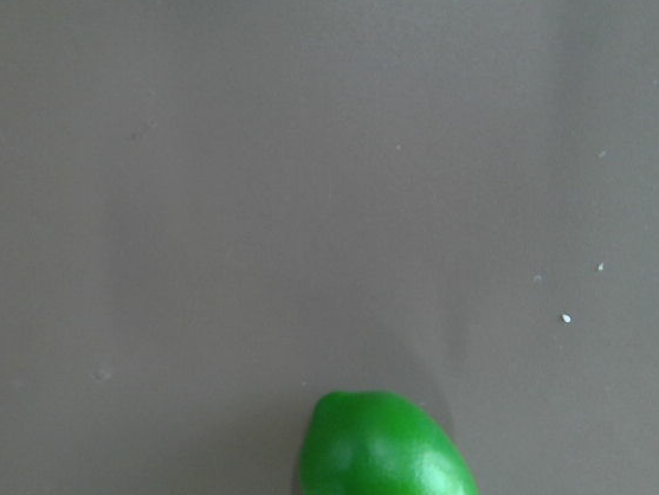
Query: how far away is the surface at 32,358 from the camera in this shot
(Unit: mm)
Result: Roughly 214 millimetres
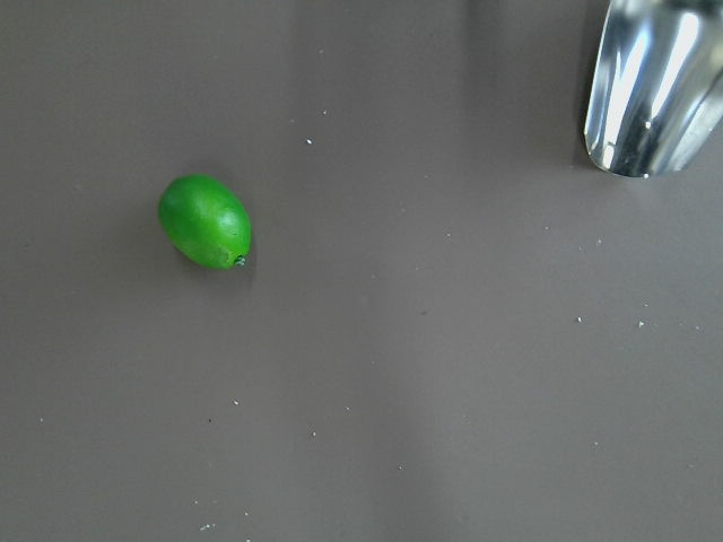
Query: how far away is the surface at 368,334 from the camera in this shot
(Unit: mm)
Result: Roughly 375 millimetres
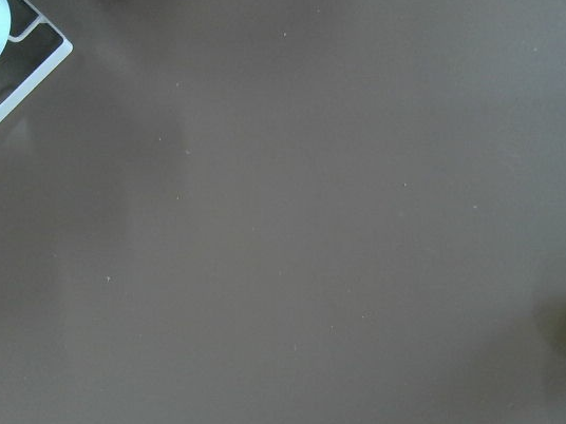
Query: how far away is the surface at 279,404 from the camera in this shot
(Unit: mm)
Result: Roughly 367 millimetres
